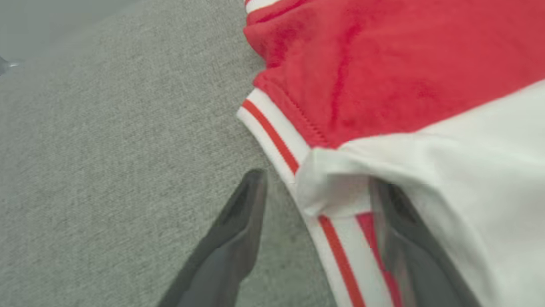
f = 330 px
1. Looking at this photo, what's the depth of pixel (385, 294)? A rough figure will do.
about 9 centimetres
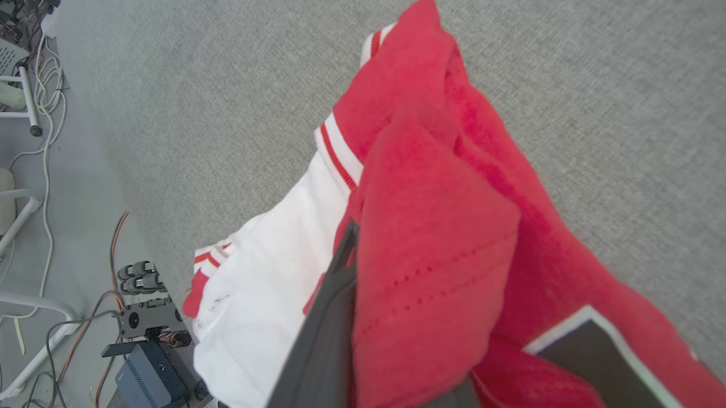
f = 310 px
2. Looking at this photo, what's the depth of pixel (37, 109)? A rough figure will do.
about 108 centimetres
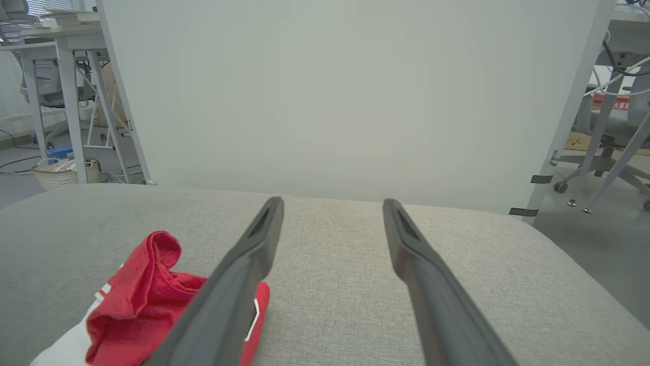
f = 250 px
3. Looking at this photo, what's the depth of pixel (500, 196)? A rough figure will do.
about 63 centimetres
